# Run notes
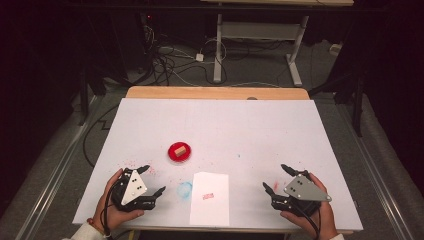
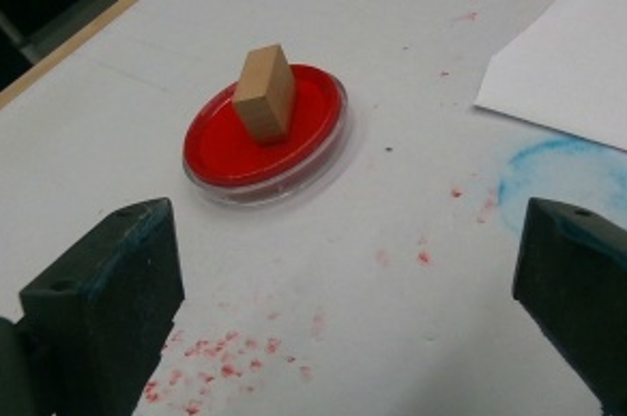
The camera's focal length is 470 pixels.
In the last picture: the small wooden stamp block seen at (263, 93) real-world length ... 3.9 cm
